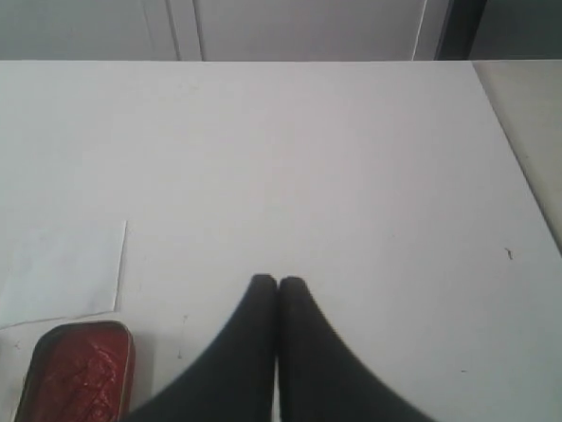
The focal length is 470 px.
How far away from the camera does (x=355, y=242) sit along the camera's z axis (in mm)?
485

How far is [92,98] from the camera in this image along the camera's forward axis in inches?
25.91

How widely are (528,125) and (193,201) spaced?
16.60 inches

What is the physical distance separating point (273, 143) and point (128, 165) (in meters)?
0.180

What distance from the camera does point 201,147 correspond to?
0.584 meters

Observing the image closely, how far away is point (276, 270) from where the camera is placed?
47.0 cm

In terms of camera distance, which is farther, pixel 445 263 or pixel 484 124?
pixel 484 124

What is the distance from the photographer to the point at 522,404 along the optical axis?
1.255 feet

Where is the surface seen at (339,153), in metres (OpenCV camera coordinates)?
(0.072, -0.071, 0.566)

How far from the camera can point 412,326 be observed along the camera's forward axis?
427 mm

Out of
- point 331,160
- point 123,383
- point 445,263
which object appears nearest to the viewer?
point 123,383

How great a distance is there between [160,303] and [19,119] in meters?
0.368

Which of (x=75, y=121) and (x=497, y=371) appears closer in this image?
(x=497, y=371)

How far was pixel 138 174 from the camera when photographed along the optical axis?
0.561 m

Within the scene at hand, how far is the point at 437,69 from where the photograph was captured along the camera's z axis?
26.06 inches

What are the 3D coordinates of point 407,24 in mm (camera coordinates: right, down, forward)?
(203, -298, 737)

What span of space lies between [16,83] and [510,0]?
792 millimetres

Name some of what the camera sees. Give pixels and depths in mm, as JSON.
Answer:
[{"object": "red ink tin", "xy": [76, 378], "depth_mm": 410}, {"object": "white paper", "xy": [63, 272], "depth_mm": 483}]
